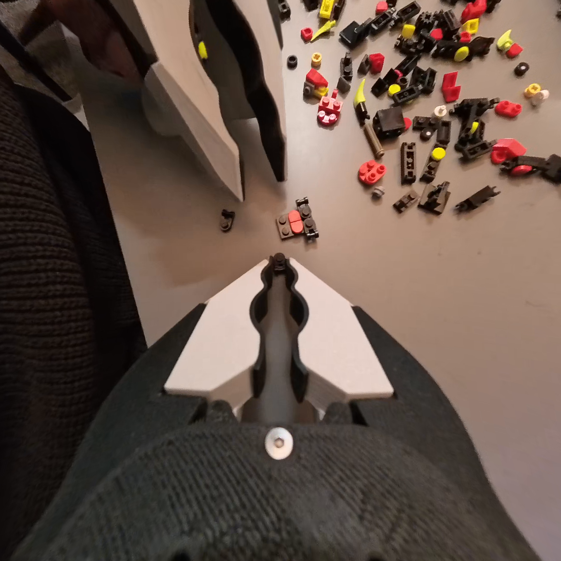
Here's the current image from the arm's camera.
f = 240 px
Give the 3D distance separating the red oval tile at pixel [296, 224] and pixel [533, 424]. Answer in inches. 7
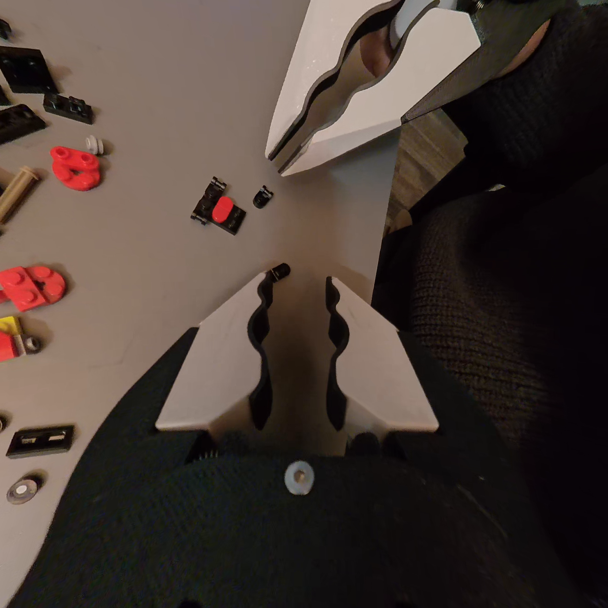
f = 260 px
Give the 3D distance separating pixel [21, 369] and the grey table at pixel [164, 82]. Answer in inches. 6
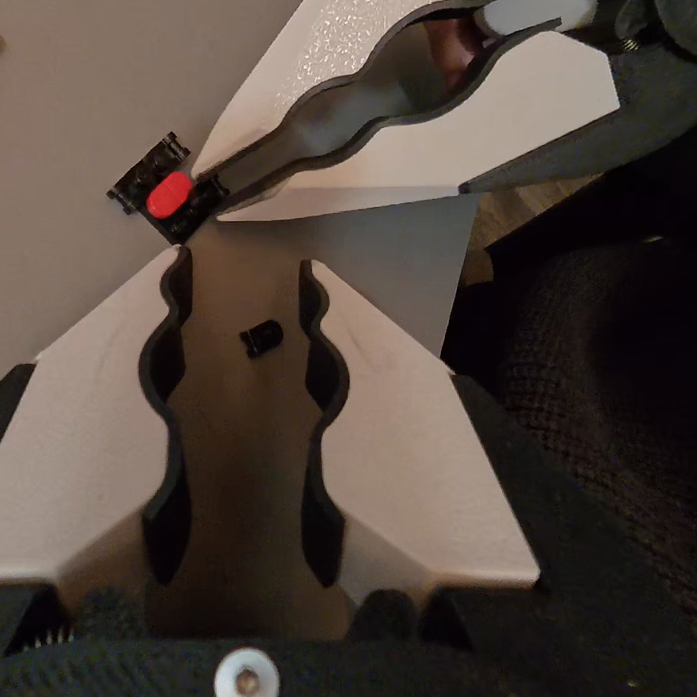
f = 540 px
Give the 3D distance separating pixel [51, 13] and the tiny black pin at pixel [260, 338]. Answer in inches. 4
